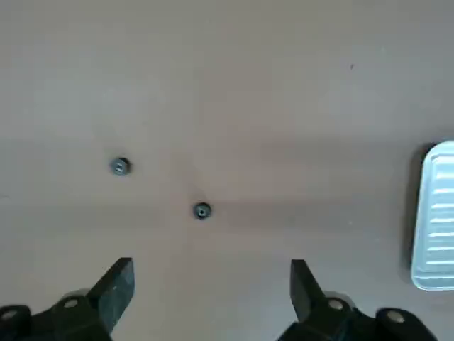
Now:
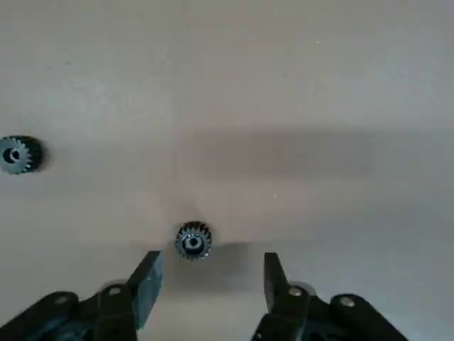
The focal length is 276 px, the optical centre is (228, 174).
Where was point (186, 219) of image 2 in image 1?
[198, 199]
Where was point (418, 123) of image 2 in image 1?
[314, 157]
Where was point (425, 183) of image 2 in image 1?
[318, 187]
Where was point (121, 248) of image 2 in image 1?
[165, 212]
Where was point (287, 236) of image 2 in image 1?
[248, 210]
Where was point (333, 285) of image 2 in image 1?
[271, 237]
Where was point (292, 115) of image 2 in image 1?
[252, 151]
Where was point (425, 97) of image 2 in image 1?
[317, 145]
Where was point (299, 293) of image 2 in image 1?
on the gripper
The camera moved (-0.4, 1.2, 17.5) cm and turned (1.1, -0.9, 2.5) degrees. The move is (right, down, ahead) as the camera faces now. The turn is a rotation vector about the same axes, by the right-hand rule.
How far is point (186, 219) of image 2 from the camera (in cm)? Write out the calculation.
Match in image 1: (198, 199)
Lens distortion: small
Without the rotation = (198, 199) rotated by (-1.1, 0.9, -2.5) degrees = (204, 205)
Disparity in x = 204 - 186 = 18 px
Pixels from centre = 204 - 228 = -24 px
Depth = (focal length * move right - pixels from centre * move ahead) / disparity = (276 * (-0.4) - (-24) * 17.5) / 18 = (-110.4 - (-420)) / 18 = 309.6 / 18 = 17.2 cm
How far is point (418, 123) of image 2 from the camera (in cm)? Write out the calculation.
Match in image 1: (314, 157)
Lens distortion: small
Without the rotation = (314, 157) rotated by (-1.1, 0.9, -2.5) degrees = (318, 158)
Disparity in x = 318 - 418 = -100 px
Pixels from centre = 318 - 228 = 90 px
Depth = (focal length * move right - pixels from centre * move ahead) / disparity = (276 * (-0.4) - 90 * 17.5) / (-100) = (-110.4 - 1575) / (-100) = -1685.4 / (-100) = 16.9 cm
